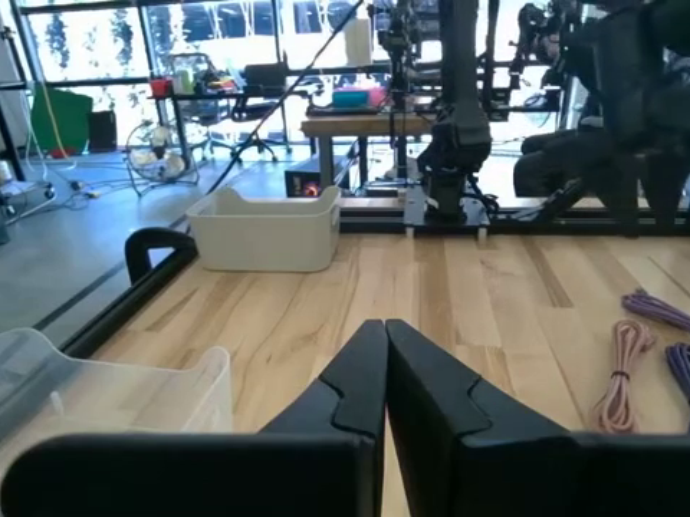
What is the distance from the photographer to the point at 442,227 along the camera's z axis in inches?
27.83

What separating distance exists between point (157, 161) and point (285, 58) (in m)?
1.372

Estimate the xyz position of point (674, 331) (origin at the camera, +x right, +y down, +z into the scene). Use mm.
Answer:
(328, 72, 459)

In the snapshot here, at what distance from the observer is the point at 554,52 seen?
17.96 inches

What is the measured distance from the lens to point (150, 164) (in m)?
3.937

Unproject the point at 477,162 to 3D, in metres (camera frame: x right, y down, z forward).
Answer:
(0.194, -0.139, 0.680)

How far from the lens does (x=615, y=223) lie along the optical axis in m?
0.676

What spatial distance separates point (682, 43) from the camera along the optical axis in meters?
0.381

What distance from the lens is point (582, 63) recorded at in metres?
0.430

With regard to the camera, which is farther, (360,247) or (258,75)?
(258,75)

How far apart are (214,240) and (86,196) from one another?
3777mm

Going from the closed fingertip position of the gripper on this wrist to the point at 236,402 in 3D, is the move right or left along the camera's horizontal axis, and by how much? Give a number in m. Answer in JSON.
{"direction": "left", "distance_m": 0.103}

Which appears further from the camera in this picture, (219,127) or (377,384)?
(219,127)

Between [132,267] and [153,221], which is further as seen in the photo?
[153,221]

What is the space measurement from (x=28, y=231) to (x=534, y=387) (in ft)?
12.298

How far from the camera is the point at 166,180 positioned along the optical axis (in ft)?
12.898

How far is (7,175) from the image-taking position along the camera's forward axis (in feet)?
12.013

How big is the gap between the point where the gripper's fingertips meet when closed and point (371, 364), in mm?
30

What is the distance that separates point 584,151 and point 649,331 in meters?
0.193

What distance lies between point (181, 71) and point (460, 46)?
3.414 m

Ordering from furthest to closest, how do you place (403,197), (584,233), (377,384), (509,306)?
(403,197)
(584,233)
(509,306)
(377,384)

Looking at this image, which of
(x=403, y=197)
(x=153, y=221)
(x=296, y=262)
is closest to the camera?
(x=296, y=262)

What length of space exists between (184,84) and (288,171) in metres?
1.636

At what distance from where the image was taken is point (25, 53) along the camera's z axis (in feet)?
12.498

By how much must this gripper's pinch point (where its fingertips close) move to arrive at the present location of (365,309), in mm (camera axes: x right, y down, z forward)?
(14, 38, 418)

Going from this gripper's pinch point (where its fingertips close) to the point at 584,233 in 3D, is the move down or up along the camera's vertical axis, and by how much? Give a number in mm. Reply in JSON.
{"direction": "up", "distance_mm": 57}

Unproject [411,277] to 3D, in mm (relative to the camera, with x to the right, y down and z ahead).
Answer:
(85, 25, 593)
